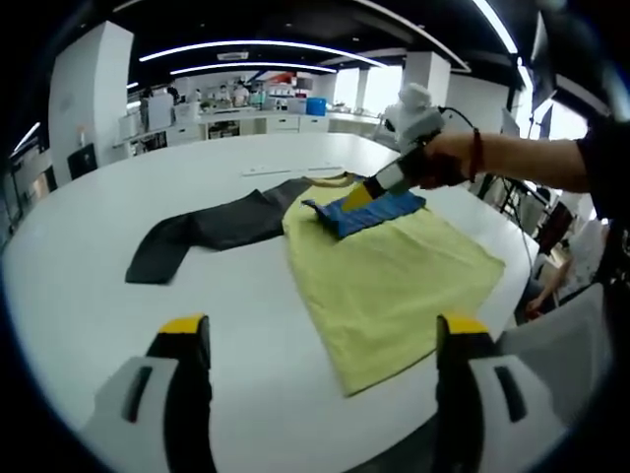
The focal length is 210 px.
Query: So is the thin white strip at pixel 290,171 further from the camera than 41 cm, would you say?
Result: Yes
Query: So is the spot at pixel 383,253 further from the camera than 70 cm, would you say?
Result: No
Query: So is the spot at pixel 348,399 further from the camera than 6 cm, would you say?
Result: Yes
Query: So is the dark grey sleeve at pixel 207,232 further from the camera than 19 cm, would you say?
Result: Yes
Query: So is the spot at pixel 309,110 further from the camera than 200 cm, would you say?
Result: Yes
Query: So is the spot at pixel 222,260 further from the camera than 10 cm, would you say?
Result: Yes
